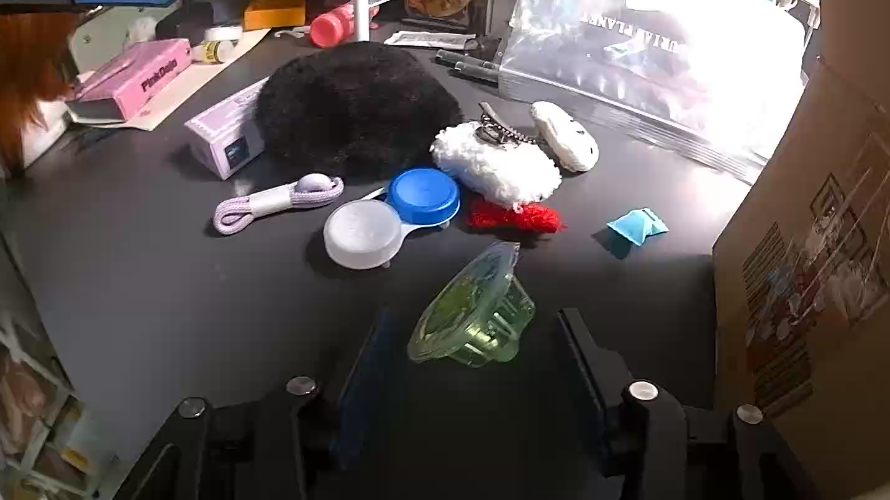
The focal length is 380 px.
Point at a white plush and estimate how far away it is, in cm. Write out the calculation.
Pixel: (511, 174)
Endpoints: (434, 141), (554, 189)
Size in pixels = sqrt((554 - 434)**2 + (189 - 141)**2) = 129 px
Physical size ~ 5.8 cm
Distance from the camera = focal length * physical size / size in pixels = 380 * 5.8 / 129 = 17.1 cm
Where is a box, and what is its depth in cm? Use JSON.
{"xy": [225, 141], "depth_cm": 16.5}
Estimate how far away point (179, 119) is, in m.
0.22
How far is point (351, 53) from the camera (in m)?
0.17
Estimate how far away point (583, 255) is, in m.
0.16
